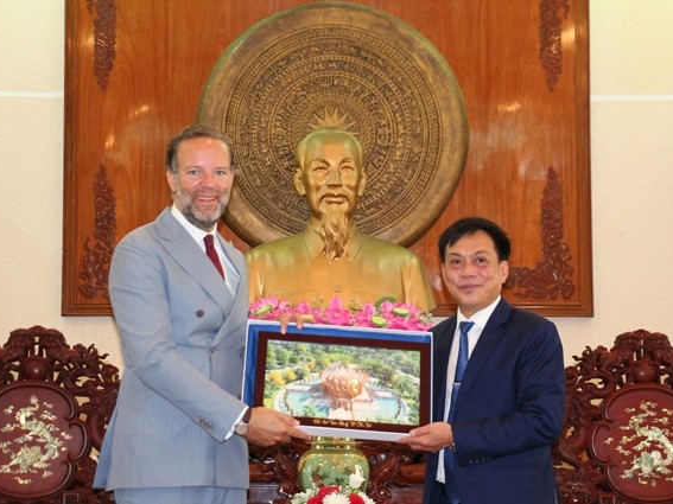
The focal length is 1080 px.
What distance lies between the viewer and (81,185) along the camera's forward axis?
14.5 feet

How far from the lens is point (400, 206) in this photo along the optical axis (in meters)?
4.48

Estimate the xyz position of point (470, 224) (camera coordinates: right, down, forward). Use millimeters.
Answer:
(331, -67, 2684)

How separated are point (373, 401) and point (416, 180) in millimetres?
1913

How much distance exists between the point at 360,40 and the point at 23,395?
2007 mm

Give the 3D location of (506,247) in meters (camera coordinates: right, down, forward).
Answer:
(0.42, -0.01, 2.68)

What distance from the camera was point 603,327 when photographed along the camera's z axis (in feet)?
15.1

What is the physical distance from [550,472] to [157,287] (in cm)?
103

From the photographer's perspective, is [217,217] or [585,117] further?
[585,117]

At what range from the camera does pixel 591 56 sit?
466 centimetres

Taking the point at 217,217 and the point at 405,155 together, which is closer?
the point at 217,217

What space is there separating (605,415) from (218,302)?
5.41 ft

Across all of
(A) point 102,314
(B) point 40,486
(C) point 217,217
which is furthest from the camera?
(A) point 102,314

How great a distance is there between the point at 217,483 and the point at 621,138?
280cm

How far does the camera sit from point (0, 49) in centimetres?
451

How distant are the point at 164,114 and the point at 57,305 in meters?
0.91

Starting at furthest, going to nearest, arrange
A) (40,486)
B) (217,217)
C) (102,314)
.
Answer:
1. (102,314)
2. (40,486)
3. (217,217)

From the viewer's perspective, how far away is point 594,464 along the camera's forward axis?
360 centimetres

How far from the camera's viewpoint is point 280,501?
141 inches

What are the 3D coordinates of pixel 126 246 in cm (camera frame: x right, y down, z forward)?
(-50, -1, 257)

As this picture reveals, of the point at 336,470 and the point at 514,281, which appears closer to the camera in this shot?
the point at 336,470

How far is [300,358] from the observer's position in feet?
8.93

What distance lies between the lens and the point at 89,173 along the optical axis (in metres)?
4.43
